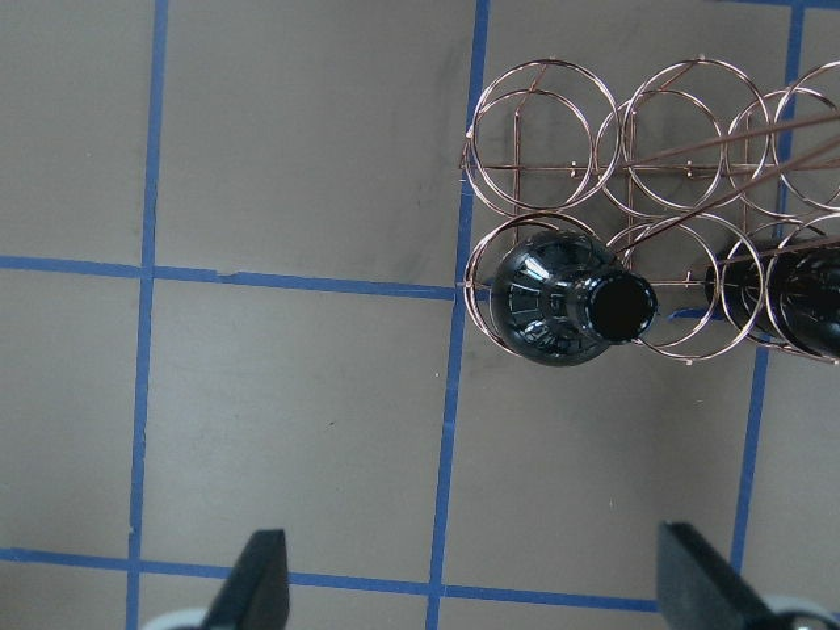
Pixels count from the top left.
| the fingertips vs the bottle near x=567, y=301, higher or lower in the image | Lower. |
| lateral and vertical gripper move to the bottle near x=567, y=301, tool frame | Right 4.8 cm and up 5.6 cm. |
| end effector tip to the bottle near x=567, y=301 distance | 12.2 cm. |
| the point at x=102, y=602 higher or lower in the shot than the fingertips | Lower. |
